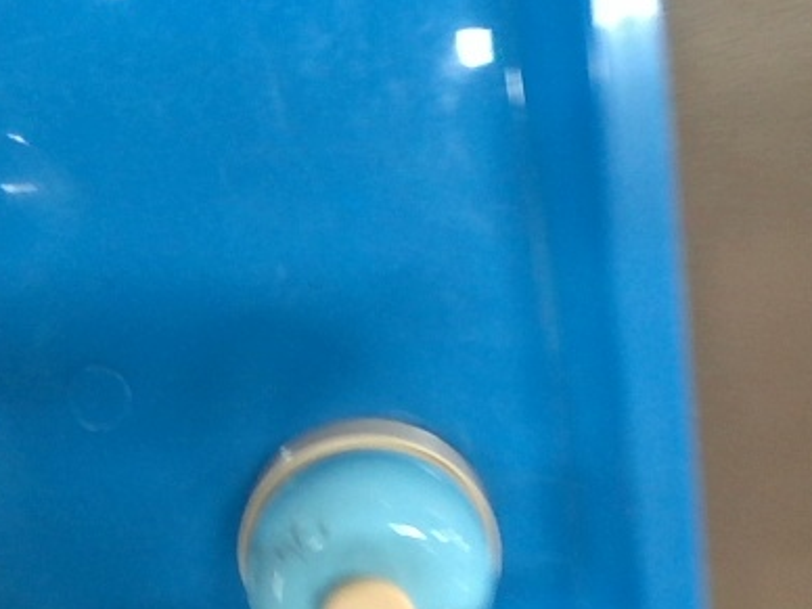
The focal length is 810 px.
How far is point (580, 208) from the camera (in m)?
0.18
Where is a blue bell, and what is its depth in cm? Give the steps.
Location: (369, 553)
Endpoints: (250, 603), (490, 510)
Size in the image = √((490 - 250)² + (603 - 510)²) = 257 px
Actual size ≈ 6.2 cm
Distance = focal length · actual size / size in the image = 810 · 6.2 / 257 = 19.5 cm
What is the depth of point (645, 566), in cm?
19.1
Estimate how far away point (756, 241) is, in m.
0.21
